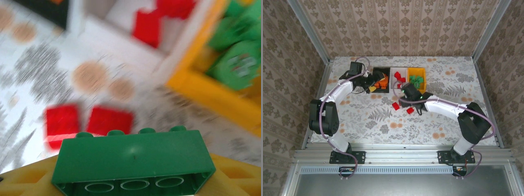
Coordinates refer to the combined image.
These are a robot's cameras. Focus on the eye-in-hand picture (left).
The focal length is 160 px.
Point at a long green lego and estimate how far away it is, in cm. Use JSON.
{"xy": [133, 163], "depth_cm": 6.2}
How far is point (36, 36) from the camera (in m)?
0.204
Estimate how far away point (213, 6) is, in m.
0.135
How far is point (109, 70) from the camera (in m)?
0.201
